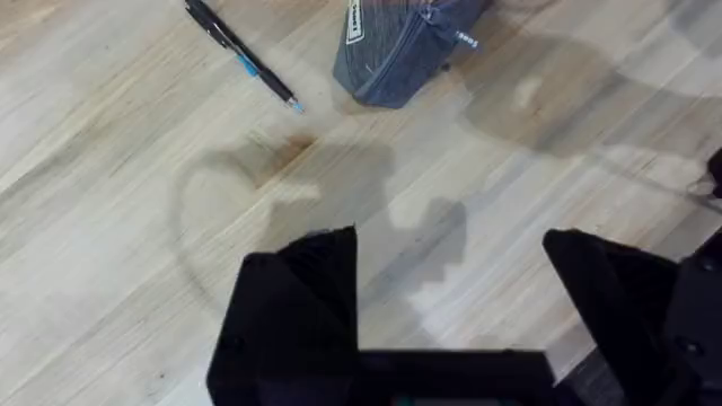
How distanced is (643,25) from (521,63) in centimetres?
14.6

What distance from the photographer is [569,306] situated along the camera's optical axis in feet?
1.431

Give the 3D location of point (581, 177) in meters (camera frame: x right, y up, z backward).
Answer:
(0.236, 0.031, -0.433)

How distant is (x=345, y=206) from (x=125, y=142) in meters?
0.206

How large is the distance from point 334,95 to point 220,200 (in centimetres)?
14.6

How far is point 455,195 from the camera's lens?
0.413 meters

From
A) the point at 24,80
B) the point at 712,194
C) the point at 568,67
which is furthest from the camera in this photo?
the point at 712,194

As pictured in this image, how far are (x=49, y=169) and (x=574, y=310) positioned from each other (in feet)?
1.728

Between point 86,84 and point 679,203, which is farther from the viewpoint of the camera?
point 679,203

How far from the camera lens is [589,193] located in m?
0.435

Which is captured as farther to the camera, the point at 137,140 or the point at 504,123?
the point at 504,123

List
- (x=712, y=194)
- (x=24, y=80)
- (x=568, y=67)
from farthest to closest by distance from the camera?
(x=712, y=194) → (x=568, y=67) → (x=24, y=80)

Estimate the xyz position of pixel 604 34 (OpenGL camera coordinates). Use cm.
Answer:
(25.8, 18.1, -43.0)

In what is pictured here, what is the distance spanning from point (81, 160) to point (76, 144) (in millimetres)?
14

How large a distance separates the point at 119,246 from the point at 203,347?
120 millimetres

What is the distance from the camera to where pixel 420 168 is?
1.336 ft

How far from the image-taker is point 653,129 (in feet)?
1.452

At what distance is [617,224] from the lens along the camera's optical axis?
1.446 feet

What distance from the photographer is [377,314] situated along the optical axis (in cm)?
40.7

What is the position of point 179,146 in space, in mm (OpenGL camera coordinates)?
(-162, 56, -374)

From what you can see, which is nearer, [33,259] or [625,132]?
[33,259]

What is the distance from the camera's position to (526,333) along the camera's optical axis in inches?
16.95

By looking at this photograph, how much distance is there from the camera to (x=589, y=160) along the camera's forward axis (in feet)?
1.422
